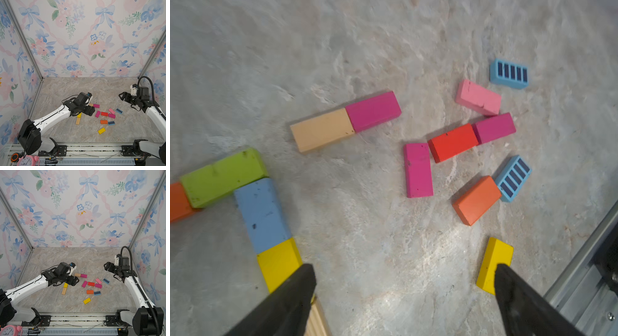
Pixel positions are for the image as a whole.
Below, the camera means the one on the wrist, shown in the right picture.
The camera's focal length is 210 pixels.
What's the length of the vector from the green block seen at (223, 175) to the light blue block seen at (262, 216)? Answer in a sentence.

It comes to 51mm.

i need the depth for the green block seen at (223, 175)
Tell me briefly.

About 194mm from the camera.

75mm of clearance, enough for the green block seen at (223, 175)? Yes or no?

yes

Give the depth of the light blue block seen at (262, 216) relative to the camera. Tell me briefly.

Close to 197mm.

